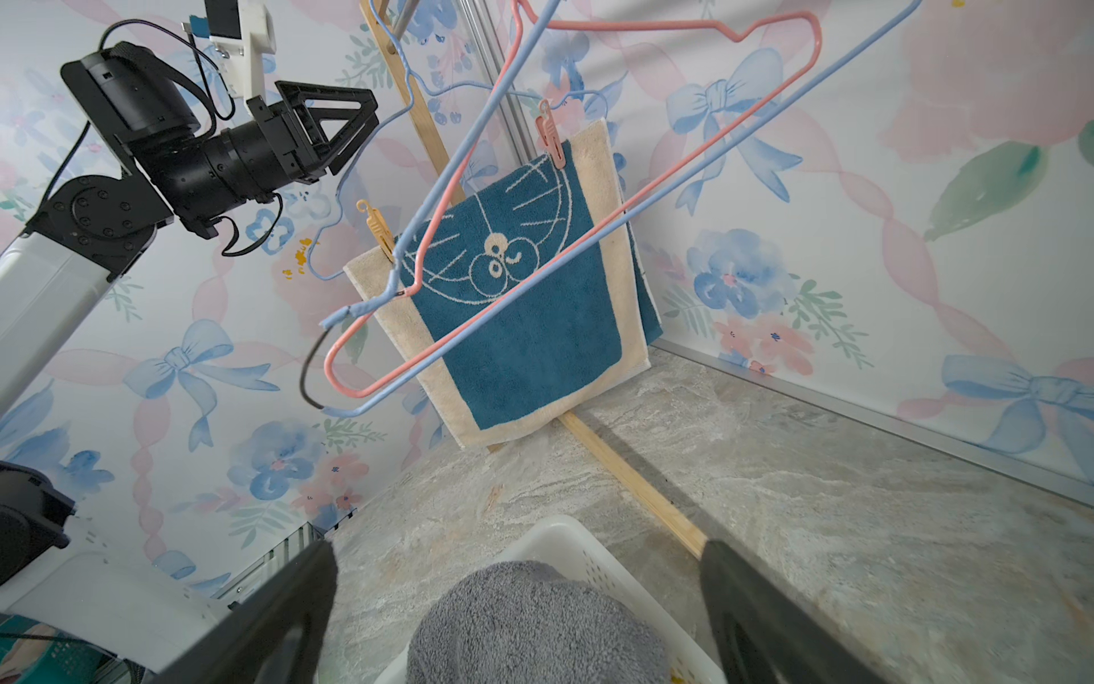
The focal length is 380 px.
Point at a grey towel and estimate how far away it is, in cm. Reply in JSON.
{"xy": [522, 625], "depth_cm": 28.3}
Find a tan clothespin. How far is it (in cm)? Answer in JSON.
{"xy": [378, 224], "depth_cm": 46.3}
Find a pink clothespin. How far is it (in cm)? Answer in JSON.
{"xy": [556, 146], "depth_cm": 42.8}
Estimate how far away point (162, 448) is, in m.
0.599
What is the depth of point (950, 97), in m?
0.312
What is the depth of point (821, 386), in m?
0.541
